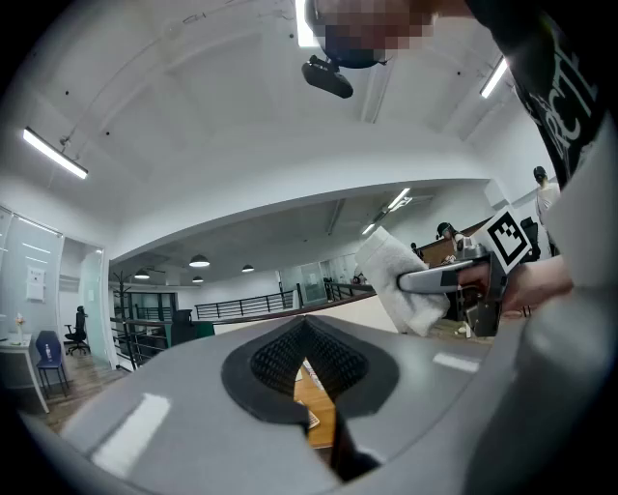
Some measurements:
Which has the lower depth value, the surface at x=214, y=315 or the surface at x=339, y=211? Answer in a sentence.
The nearer one is the surface at x=339, y=211.

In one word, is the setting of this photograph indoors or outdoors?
Indoors

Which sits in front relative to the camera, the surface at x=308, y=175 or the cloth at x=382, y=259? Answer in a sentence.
It looks like the cloth at x=382, y=259 is nearer.

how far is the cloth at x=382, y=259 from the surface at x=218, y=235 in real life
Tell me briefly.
Close to 4.61 meters.

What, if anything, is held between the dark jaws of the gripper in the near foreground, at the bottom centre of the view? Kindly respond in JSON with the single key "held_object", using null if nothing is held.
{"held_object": null}

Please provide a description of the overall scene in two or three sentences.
The wide-angle view shows a bright indoor space with white walls, ceiling lights, dark railings and a glass-walled area with chairs on the left. A grey device with a dark, ridged pair of jaws fills the foreground. On the right, a person's hand is beside another gripping device that holds a white cloth, and other people are visible in the background.

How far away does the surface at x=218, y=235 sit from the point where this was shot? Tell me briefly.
About 3.87 meters from the camera.

